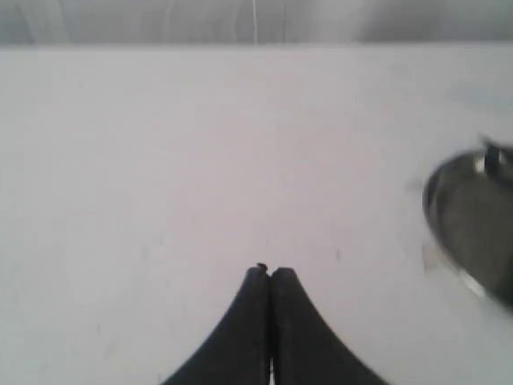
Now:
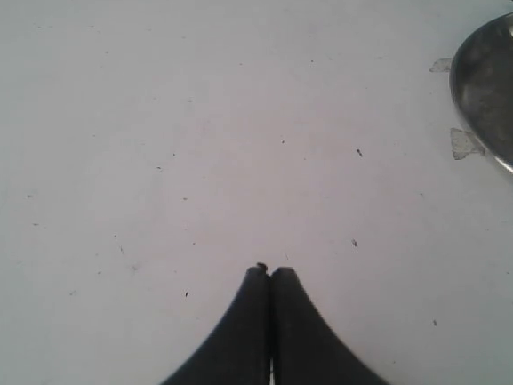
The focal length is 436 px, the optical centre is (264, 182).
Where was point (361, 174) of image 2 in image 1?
[340, 277]
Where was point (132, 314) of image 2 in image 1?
out of view
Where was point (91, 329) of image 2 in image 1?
out of view
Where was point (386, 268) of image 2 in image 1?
hidden
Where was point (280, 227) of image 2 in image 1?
hidden
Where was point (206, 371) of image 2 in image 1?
on the gripper
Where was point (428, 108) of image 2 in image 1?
[402, 223]
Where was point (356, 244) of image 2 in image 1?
hidden
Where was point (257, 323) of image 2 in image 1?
on the gripper
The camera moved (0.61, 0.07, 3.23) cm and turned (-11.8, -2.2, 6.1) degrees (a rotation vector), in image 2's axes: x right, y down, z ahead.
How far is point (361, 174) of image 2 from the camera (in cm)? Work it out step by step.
Match in image 1: (340, 277)
Lens distortion: small
With the camera's turn undone = (340, 277) rotated by (11.8, 2.2, -6.1) degrees = (360, 177)
Shift in y = 177 - 174 = 3 px, too small to triangulate
Estimated depth: about 30.9 cm
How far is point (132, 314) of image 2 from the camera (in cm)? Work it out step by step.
Match in image 1: out of view, so can't triangulate
Estimated depth: about 25.5 cm
